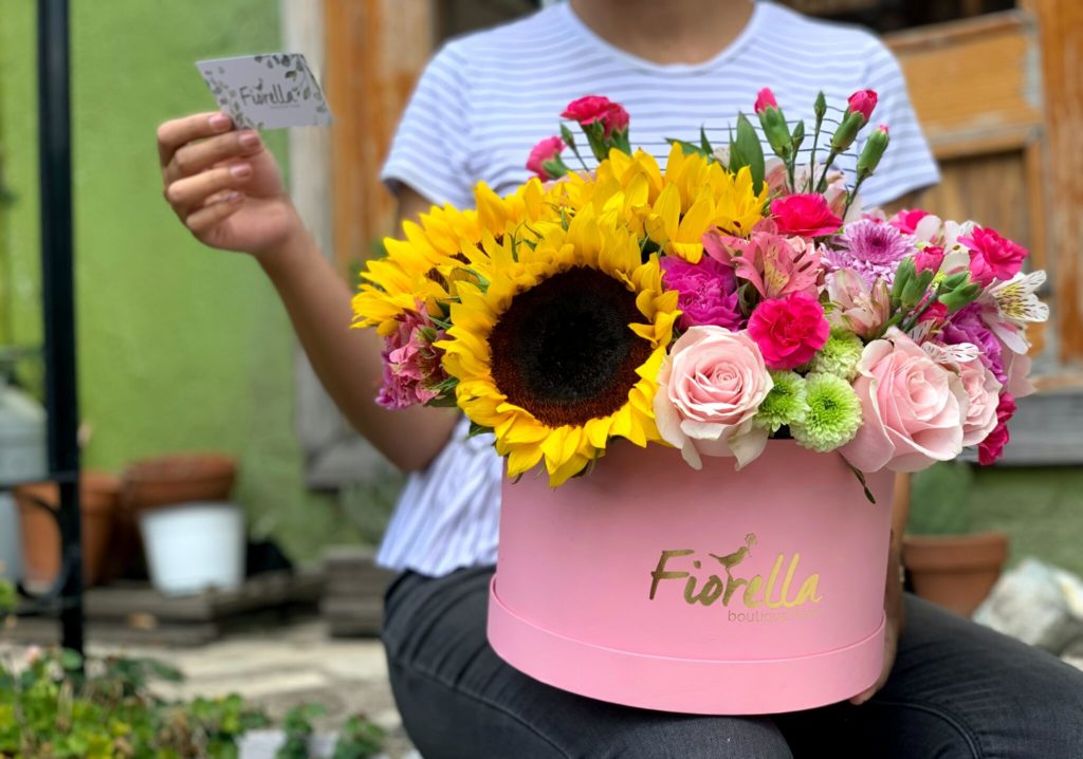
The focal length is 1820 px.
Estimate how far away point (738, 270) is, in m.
1.125
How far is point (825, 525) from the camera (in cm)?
115.3
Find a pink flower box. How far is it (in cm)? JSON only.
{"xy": [696, 582], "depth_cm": 114.5}
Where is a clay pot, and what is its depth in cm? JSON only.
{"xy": [49, 532], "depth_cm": 278.6}
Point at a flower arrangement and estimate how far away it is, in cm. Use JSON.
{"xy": [707, 306], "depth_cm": 112.9}
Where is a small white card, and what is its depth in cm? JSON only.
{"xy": [267, 90], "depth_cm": 128.5}
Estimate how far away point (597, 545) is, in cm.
115.6
